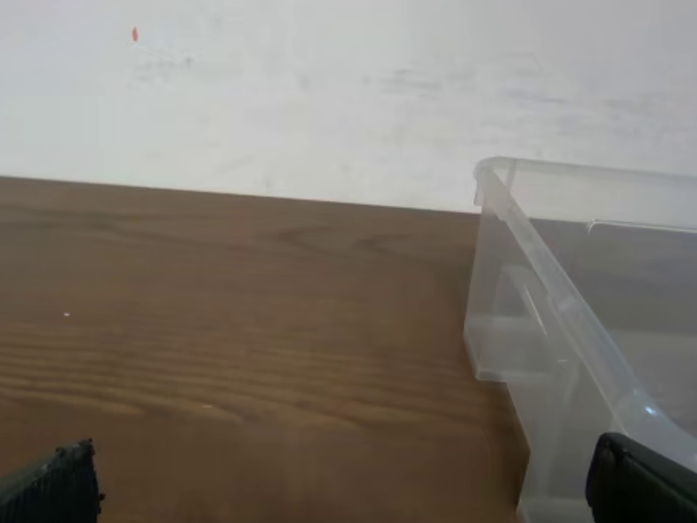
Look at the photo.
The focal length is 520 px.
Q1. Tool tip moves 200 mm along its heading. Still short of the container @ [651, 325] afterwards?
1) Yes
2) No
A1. 1

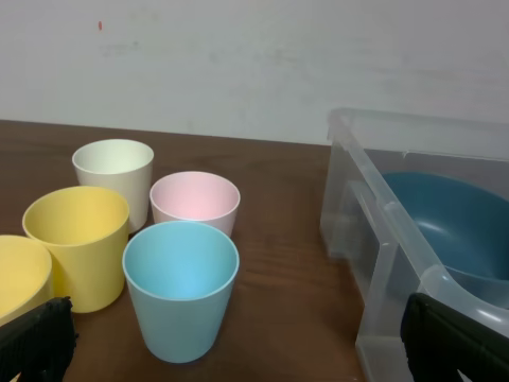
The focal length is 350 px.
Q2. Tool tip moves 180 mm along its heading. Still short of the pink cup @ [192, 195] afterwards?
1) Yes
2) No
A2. 1

